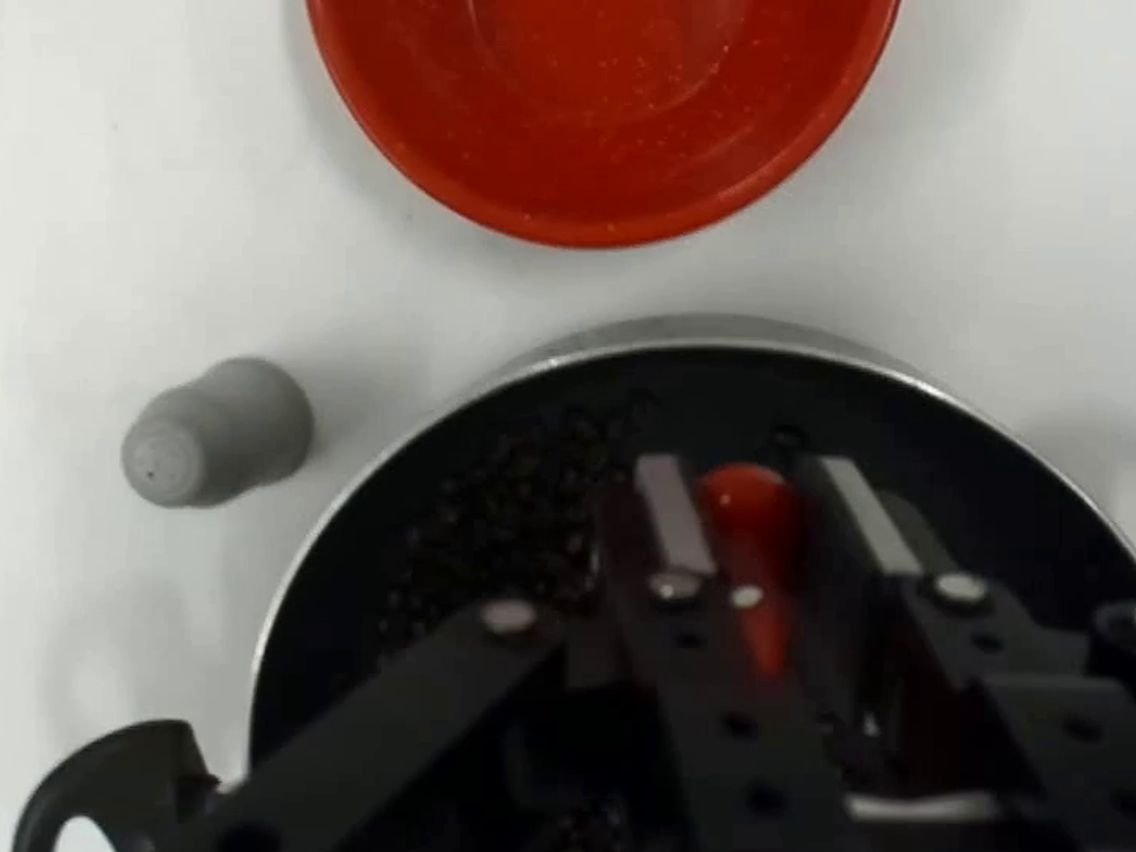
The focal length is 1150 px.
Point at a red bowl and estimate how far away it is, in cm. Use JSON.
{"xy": [604, 7], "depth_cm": 36.6}
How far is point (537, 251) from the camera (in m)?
0.385
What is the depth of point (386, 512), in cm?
31.3
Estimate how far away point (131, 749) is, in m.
0.314
